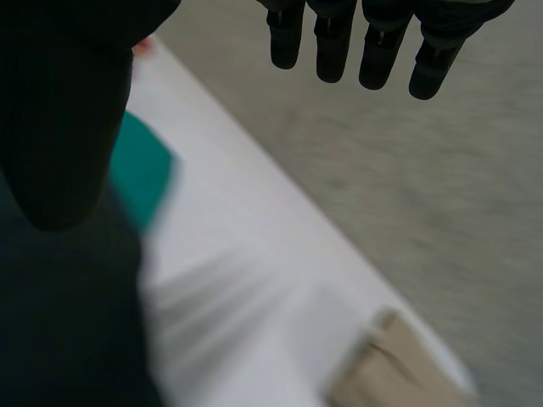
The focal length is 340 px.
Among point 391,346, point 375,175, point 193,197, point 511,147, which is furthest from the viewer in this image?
point 375,175

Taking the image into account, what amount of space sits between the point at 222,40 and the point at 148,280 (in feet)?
2.20

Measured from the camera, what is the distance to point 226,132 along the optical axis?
0.71 meters

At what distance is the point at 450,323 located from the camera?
25.71 inches

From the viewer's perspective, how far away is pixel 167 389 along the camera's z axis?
0.25 metres

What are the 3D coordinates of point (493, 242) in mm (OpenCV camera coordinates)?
(409, 77, 603)

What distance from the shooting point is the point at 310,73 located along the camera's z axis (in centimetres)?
71.4

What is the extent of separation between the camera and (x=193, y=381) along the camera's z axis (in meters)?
0.27

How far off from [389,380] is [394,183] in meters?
0.43

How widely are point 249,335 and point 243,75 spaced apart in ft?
2.04

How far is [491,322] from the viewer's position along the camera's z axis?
0.62 meters

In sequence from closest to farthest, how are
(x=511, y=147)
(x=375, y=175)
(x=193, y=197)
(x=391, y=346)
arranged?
(x=391, y=346), (x=193, y=197), (x=511, y=147), (x=375, y=175)

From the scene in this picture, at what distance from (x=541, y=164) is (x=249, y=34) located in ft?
2.07

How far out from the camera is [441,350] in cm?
62.6

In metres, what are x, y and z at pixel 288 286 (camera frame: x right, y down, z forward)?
(0.027, 0.114, 0.447)

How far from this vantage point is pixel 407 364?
0.34 m

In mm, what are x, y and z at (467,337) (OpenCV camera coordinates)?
(386, 267, 644)

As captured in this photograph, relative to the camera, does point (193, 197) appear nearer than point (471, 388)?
Yes

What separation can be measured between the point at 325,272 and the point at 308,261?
0.04 meters

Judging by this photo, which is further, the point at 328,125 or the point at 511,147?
the point at 328,125

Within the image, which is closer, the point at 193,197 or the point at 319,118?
the point at 193,197

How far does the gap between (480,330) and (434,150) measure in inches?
13.94

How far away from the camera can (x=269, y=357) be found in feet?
1.10
